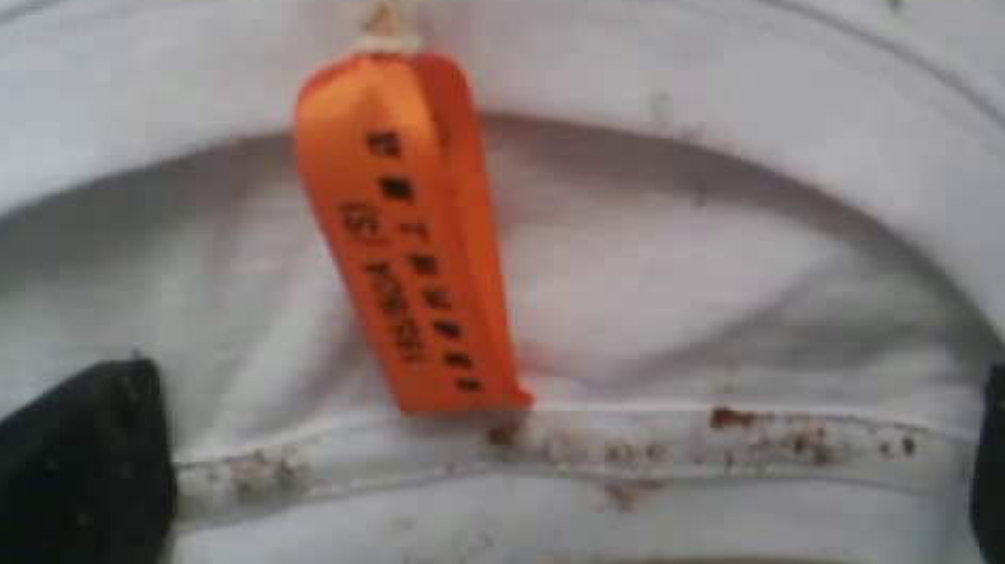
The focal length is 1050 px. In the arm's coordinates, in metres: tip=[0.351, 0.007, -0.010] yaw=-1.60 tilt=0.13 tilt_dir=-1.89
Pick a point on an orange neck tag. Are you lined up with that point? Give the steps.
Orange neck tag: at (412, 228)
Where the gripper would land: (568, 379)
Gap right in the picture: about -0.018 m
Gap up in the picture: about 0.030 m
Picture right, in the arm's axes = (cos(yaw), sin(yaw)) = (cos(-1.60), sin(-1.60)) = (-0.029, -1.000)
Picture up, in the arm's axes = (-sin(yaw), cos(yaw)) = (1.000, -0.029)
Move = gap right * picture right + gap up * picture up = -0.018 * (-0.029, -1.000) + 0.030 * (1.000, -0.029) = (0.031, 0.017) m
New position = tip + move = (0.351, 0.007) + (0.031, 0.017) = (0.382, 0.024) m
Distance to move = sqrt(0.031^2 + 0.017^2) = 0.035 m
Lined up (within 0.02 m)? 0.035 >= 0.02, so no
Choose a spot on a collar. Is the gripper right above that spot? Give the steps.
Collar: at (742, 445)
Where the gripper would land: (568, 379)
Gap right in the picture: about 0.022 m
Gap up in the picture: about -0.012 m
Picture right, in the arm's axes = (cos(yaw), sin(yaw)) = (cos(-1.60), sin(-1.60)) = (-0.029, -1.000)
Picture up, in the arm's axes = (-sin(yaw), cos(yaw)) = (1.000, -0.029)
Move = gap right * picture right + gap up * picture up = 0.022 * (-0.029, -1.000) + (-0.012) * (1.000, -0.029) = (-0.013, -0.022) m
New position = tip + move = (0.351, 0.007) + (-0.013, -0.022) = (0.338, -0.015) m
Distance to move = sqrt((-0.013)^2 + (-0.022)^2) = 0.026 m
Lined up (within 0.02 m)? 0.026 >= 0.02, so no
